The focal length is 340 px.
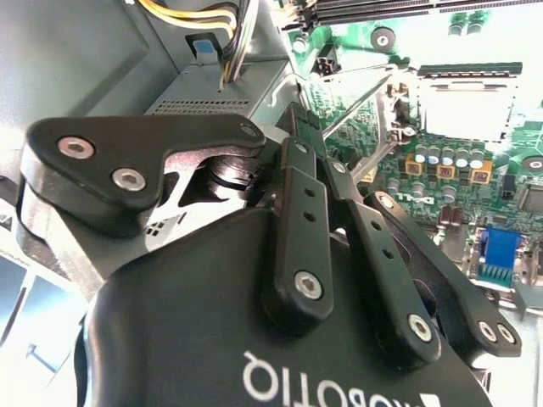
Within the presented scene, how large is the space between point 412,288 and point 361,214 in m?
0.027

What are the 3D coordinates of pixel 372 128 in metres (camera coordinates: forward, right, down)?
(0.208, 0.063, -0.046)

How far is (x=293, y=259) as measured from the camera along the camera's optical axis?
73mm

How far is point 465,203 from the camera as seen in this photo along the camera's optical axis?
22.5 centimetres

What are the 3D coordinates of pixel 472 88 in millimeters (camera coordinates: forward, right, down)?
(153, 93, -52)

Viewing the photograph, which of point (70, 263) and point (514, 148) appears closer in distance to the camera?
point (70, 263)

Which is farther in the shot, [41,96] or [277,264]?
[41,96]

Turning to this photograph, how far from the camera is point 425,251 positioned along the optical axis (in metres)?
0.112

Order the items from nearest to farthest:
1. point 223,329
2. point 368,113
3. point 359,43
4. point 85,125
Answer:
point 223,329 < point 85,125 < point 359,43 < point 368,113

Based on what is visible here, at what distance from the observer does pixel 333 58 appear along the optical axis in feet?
0.576

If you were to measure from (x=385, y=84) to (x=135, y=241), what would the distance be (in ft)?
0.490

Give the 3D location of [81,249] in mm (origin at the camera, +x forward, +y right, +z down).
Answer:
(72, -40, 10)

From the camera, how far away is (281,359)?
0.062 metres

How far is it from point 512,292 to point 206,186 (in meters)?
0.222

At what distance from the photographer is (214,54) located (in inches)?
8.88

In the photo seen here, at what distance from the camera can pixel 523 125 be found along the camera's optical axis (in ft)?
0.531

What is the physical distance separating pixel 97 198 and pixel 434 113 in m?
0.163

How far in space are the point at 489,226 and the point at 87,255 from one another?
9.87 inches

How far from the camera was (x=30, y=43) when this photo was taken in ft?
0.562

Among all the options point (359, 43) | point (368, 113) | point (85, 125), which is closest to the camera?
point (85, 125)

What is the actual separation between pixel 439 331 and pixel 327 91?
0.146 meters

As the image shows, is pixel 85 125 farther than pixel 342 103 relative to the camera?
No

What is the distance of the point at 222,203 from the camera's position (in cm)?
12.1
